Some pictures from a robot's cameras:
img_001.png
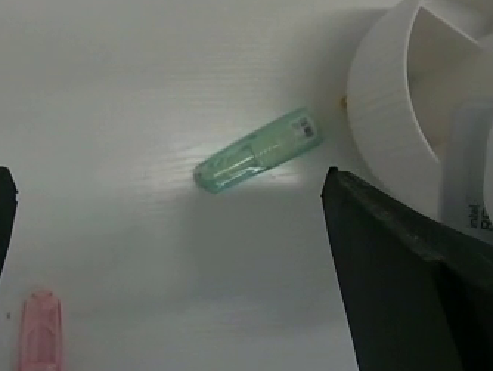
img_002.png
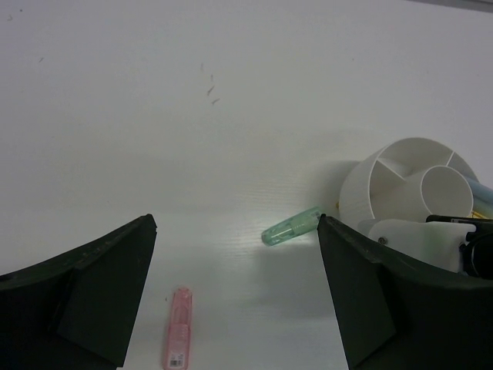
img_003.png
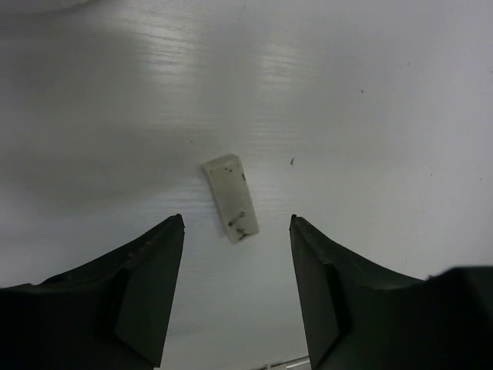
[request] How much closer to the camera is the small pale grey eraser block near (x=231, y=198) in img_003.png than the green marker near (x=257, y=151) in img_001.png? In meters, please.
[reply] 0.180m
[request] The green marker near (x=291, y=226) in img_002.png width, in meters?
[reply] approx. 0.025m
